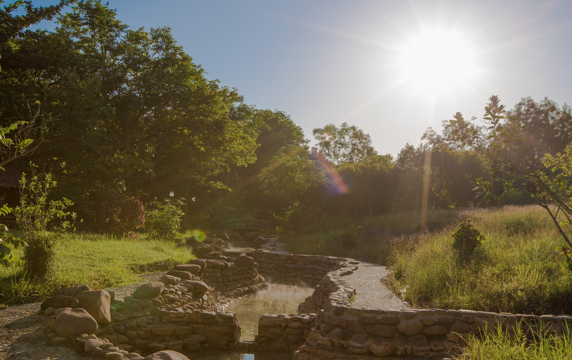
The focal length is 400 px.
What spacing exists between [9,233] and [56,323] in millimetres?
1726

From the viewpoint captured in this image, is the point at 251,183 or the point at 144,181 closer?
the point at 144,181

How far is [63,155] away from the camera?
55.4ft

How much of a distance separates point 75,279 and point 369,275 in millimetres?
7438

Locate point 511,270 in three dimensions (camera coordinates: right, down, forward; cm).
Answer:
(447, 181, 800)

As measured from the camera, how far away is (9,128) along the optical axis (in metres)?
4.14

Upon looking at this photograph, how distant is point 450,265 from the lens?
8.88 metres

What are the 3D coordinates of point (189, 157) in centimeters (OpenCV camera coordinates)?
(-585, -138, 2379)

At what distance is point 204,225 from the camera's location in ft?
99.8

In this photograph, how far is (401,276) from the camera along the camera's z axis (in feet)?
33.0

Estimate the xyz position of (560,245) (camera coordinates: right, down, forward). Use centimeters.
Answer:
(529, 127, 784)

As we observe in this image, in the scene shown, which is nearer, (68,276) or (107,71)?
(68,276)

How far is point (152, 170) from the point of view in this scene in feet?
74.6

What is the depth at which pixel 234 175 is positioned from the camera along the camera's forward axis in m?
37.5

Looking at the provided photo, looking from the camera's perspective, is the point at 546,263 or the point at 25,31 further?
the point at 25,31

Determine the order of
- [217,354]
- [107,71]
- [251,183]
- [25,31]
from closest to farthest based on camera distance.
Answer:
[217,354], [25,31], [107,71], [251,183]

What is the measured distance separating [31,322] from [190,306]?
11.2ft

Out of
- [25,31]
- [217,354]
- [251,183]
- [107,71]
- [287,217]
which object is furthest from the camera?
[251,183]

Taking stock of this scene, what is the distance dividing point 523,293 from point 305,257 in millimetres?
9679

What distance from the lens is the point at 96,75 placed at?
1726cm

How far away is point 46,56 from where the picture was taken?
15.8 meters

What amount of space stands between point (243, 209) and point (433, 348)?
34.2m

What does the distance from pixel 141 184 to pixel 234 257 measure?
11.5 meters
